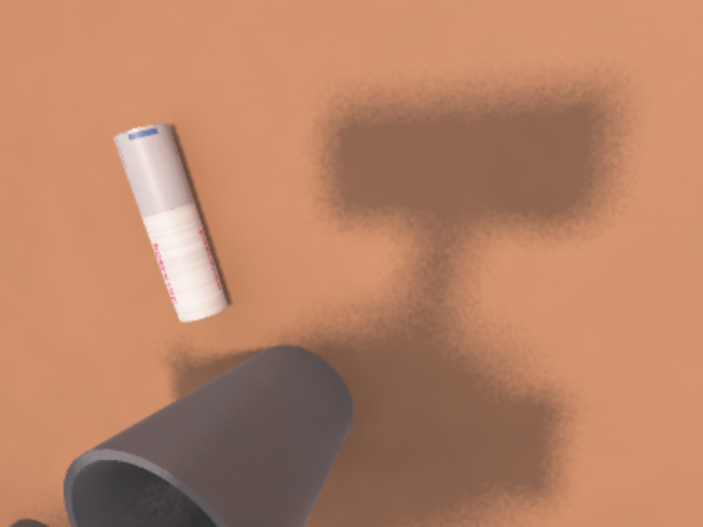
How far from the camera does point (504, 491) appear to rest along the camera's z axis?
0.584 ft

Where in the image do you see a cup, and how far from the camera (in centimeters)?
(234, 471), 12.8 centimeters

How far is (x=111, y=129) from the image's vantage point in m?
0.196

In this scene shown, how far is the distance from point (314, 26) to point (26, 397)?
248 millimetres

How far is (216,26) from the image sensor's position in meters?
0.168

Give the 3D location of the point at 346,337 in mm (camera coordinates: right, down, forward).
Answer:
(-2, 26, 184)

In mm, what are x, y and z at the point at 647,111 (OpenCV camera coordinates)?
(67, -34, 132)

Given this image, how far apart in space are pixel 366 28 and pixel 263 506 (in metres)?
0.127

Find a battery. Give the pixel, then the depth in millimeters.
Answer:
[171,220], 178 millimeters

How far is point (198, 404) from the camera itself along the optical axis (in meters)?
0.147

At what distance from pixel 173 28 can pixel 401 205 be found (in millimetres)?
91

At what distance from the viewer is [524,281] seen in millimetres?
155

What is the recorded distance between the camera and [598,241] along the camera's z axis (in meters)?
0.144

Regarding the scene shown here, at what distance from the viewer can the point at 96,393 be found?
25.2 centimetres

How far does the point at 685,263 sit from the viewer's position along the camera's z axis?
0.452 ft
